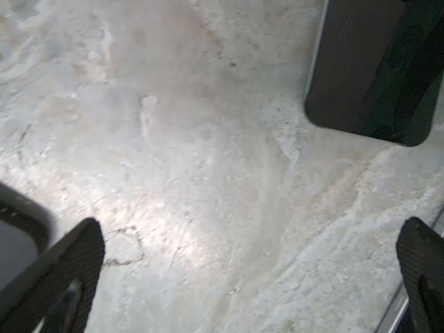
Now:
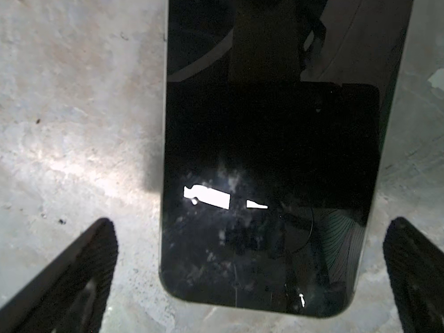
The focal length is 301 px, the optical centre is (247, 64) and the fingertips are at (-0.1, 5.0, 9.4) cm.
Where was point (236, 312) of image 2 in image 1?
[346, 148]
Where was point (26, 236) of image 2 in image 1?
[203, 74]
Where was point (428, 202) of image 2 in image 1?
out of view
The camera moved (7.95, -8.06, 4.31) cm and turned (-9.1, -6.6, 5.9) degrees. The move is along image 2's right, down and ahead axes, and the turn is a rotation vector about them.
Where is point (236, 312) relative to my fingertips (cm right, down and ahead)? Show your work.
In image 1: (346, 148)
Lens distortion: small
Corrected for the turn = (346, 148) rotated by (9.1, 6.6, -5.9) degrees = (389, 89)
Disparity in y = 89 − 312 = -223 px
Pixels from centre = 89 − 64 = 25 px
Depth = (focal length × move down − pixels from centre × move ahead) / disparity = (301 × (-8.06) − 25 × 4.31) / (-223) = (-2426.06 − 107.75) / (-223) = -2533.81 / (-223) = 11.4 cm
Right of the camera ≈ -0.4 cm
Down from the camera ≈ 8.8 cm
From the fingertips = (right, down, depth) − fingertips = (-0.4, 8.8, 11.4) − (-0.1, 5.0, 9.4) = (-0.3, 3.8, 2.0) cm
Is that point where the fingertips would close? no
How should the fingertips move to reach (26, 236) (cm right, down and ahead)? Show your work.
In image 1: (203, 74)
Lens distortion: small
Corrected for the turn = (203, 74) rotated by (9.1, 6.6, -5.9) degrees = (237, 29)
Disparity in x = 237 − 26 = 211 px
Pixels from centre = 237 − 247 = -10 px
Depth = (focal length × move right − pixels from centre × move ahead) / disparity = (301 × 7.95 − (-10) × 4.31) / 211 = (2392.95 − (-43.1)) / 211 = 2436.05 / 211 = 11.5 cm
Right of the camera ≈ -8.5 cm
Down from the camera ≈ 6.2 cm
From the fingertips = (right, down, depth) − fingertips = (-8.5, 6.2, 11.5) − (-0.1, 5.0, 9.4) = (-8.4, 1.2, 2.1) cm
Is that point where the fingertips would close? no
